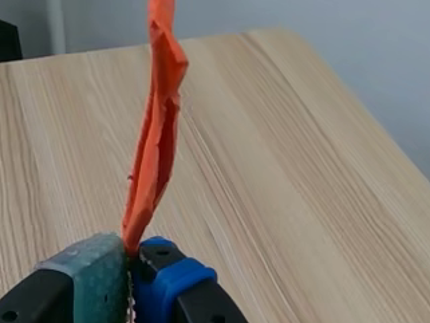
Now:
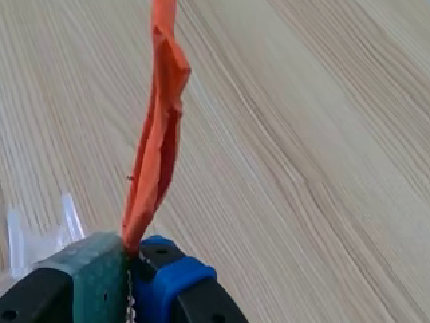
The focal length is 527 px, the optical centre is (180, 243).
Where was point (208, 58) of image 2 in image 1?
[241, 235]
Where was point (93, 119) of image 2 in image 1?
hidden
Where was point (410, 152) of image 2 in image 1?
[401, 322]
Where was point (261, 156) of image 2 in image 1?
out of view
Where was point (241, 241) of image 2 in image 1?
out of view
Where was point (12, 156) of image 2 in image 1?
hidden
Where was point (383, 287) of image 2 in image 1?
out of view
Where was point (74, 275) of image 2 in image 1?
on the gripper
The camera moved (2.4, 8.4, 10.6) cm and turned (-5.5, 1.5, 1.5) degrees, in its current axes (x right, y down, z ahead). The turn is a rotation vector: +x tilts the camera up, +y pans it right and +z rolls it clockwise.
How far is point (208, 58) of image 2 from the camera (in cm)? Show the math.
Same point in image 1: (241, 235)
Lens distortion: small
Without the rotation = (241, 235) rotated by (5.5, -1.5, -1.5) degrees = (226, 183)
Shift in y = 183 - 58 = 125 px
Pixels from centre = 183 - 243 = -60 px
Depth = (focal length * move down - pixels from centre * move ahead) / shift = (527 * 8.4 - (-60) * 10.6) / 125 = (4426.8 - (-636)) / 125 = 5062.8 / 125 = 40.5 cm
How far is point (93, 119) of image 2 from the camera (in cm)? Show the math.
Same point in image 1: hidden, so can't triangulate
Estimated depth ~ 35.7 cm
